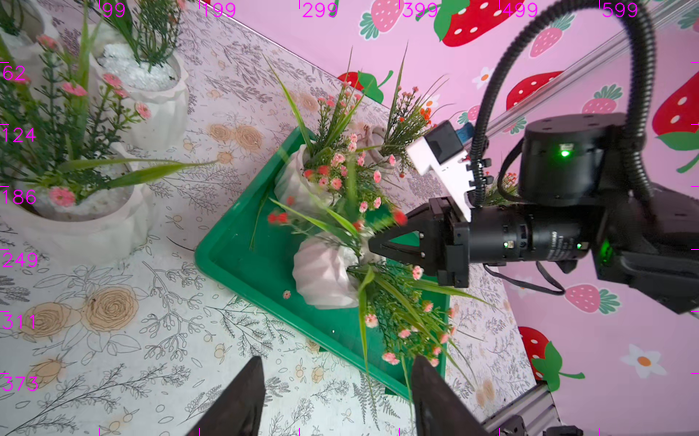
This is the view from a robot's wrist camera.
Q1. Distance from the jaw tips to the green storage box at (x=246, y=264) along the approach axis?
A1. Estimated 19.2 cm.

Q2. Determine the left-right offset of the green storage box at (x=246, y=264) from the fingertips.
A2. 11.9 cm left to line up with the green storage box at (x=246, y=264).

